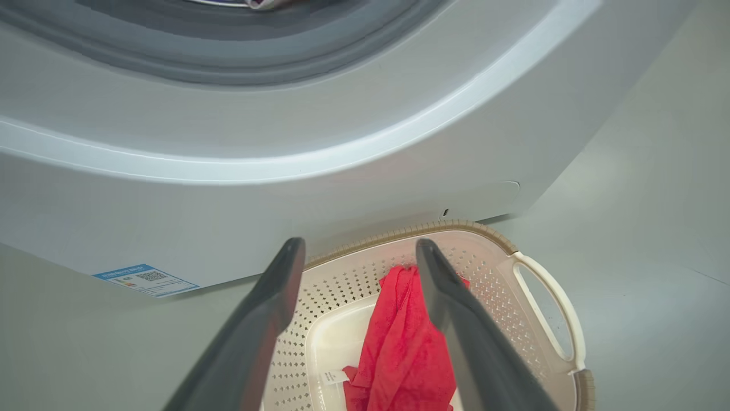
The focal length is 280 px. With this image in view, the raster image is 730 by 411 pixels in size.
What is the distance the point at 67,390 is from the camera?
287mm

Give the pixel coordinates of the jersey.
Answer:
[399, 342]

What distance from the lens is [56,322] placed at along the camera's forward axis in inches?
12.28

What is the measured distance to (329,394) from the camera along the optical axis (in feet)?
1.070
